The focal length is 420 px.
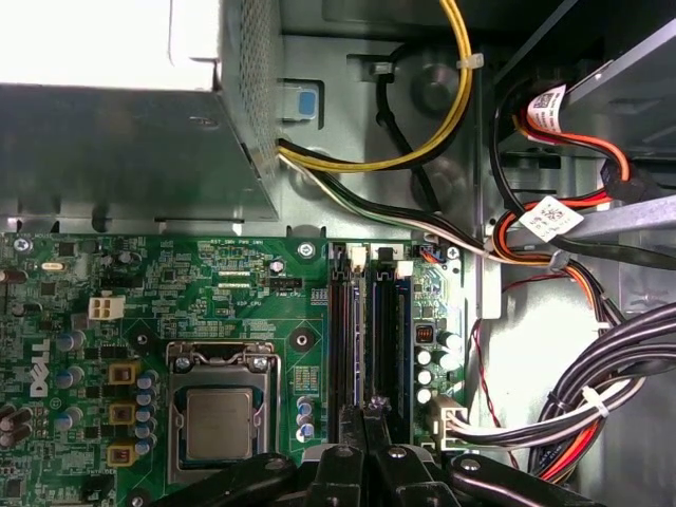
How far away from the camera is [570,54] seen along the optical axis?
15.5 centimetres

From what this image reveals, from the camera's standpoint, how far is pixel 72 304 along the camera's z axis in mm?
196

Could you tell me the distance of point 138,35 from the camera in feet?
0.207

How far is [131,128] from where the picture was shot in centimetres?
8.0

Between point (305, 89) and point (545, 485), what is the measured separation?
20.1cm

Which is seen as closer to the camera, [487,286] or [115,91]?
[115,91]

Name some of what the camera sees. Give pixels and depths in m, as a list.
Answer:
- green motherboard (211,285): 0.202 m
- processor socket (220,424): 0.193 m

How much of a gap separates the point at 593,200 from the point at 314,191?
4.90 inches

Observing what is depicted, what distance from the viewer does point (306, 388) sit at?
0.664 feet

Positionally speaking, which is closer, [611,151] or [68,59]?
[68,59]

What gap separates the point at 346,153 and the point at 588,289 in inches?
5.19

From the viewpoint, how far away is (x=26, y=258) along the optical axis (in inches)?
7.68

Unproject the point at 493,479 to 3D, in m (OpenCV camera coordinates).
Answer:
(0.033, 0.047, 0.088)

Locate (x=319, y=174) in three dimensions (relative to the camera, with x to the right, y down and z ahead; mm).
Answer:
(-8, -40, 196)

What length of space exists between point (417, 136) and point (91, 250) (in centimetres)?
17.3

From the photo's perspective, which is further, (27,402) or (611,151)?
(27,402)

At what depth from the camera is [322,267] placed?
0.674 feet

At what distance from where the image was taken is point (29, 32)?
0.204ft
